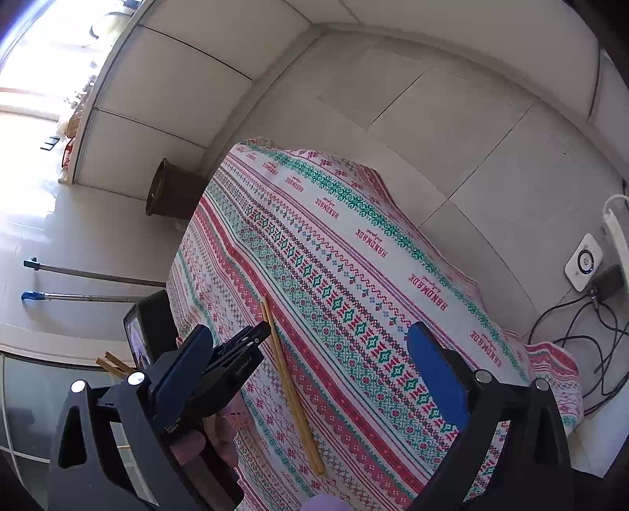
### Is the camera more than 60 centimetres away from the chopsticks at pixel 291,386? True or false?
False.

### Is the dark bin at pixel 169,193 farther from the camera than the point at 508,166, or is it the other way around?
dark bin at pixel 169,193

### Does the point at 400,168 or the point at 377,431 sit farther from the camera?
point at 400,168

